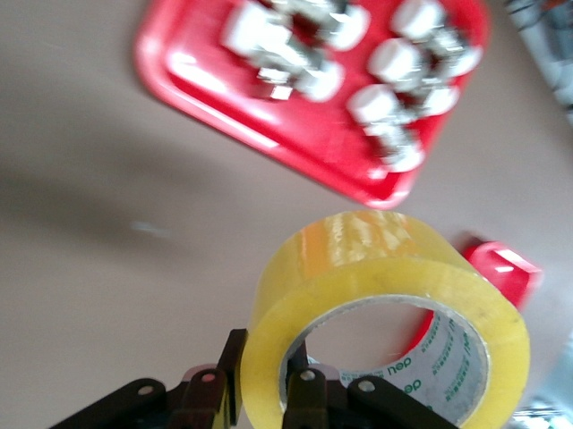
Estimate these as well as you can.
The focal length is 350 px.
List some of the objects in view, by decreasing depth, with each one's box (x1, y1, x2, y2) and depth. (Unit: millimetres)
1. red plastic object: [405, 241, 543, 354], 687 mm
2. metal valve with white caps: [346, 84, 424, 172], 359 mm
3. metal valve with white caps: [368, 38, 459, 118], 356 mm
4. metal valve with white caps: [390, 0, 483, 79], 345 mm
5. metal valve with white caps: [263, 0, 371, 51], 309 mm
6. red plastic object: [135, 0, 488, 209], 298 mm
7. metal valve with white caps: [221, 1, 344, 102], 280 mm

